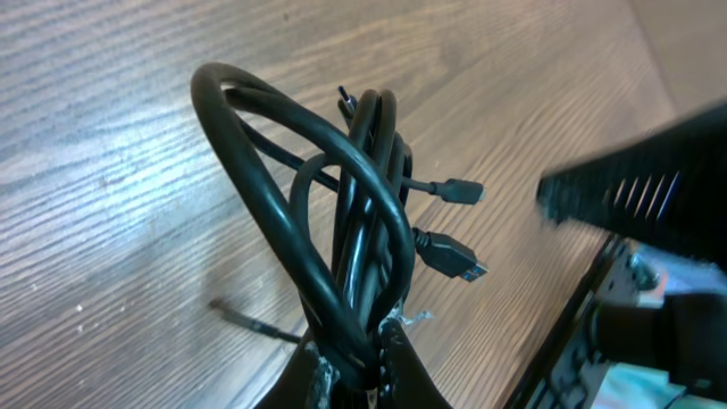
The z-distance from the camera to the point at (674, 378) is 29.4 cm.
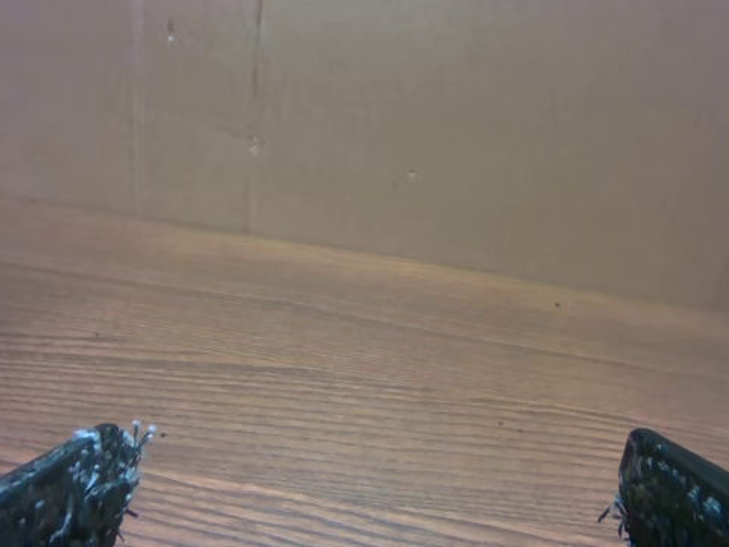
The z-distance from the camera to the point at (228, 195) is 62.2 cm.
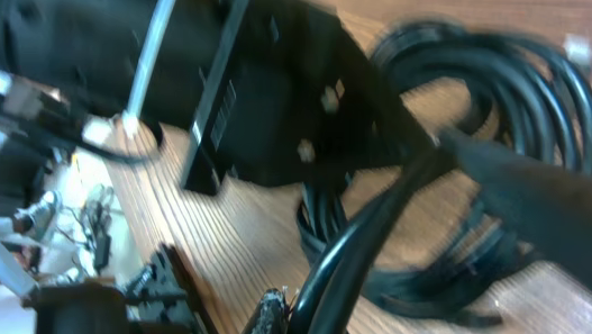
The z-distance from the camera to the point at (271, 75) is 10.2 cm.
